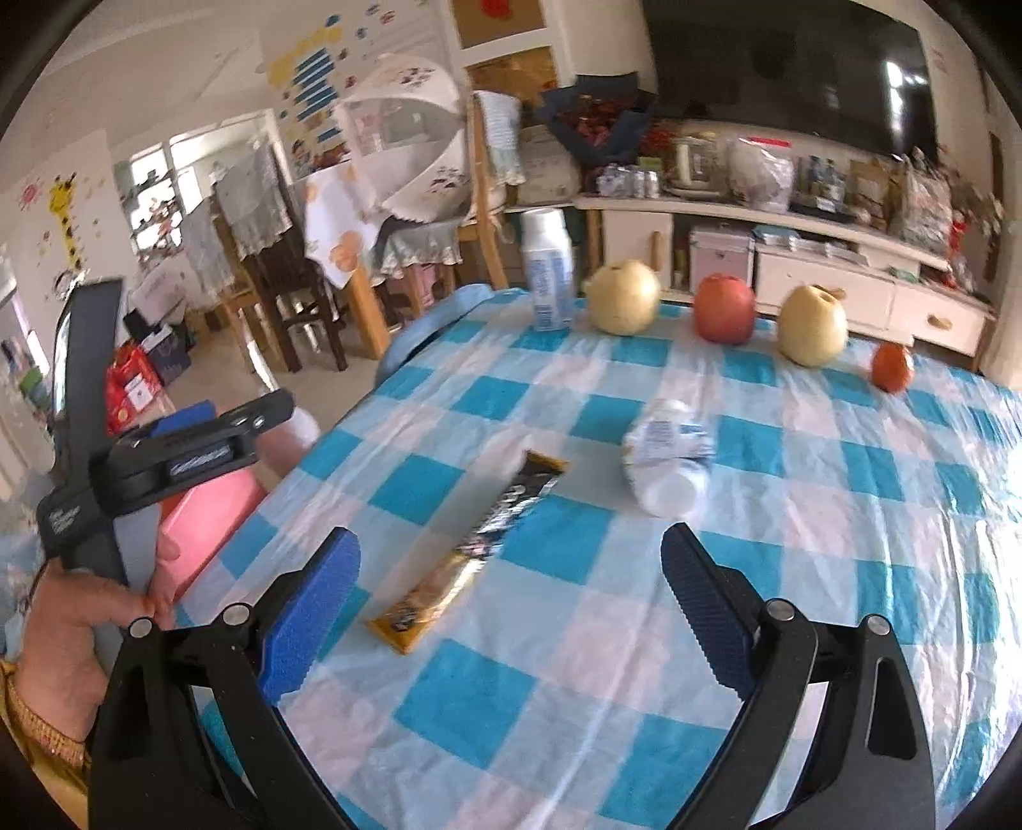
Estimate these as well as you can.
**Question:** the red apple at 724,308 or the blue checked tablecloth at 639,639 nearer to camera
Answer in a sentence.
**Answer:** When the red apple at 724,308 and the blue checked tablecloth at 639,639 are compared by distance to the camera, the closer is the blue checked tablecloth.

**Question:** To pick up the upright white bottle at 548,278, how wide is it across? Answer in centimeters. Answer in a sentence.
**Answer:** To fit around the upright white bottle at 548,278, the fingers should spread 5.2 centimeters.

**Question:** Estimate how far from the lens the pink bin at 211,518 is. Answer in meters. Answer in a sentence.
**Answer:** Looking through the camera, the pink bin at 211,518 is about 0.257 meters away.

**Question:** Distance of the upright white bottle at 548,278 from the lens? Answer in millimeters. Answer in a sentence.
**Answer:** The z-distance from the camera to the upright white bottle at 548,278 is 397 millimeters.

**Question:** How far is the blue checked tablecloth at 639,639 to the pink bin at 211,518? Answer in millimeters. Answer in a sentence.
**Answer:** From the blue checked tablecloth at 639,639 to the pink bin at 211,518 it is 335 millimeters.

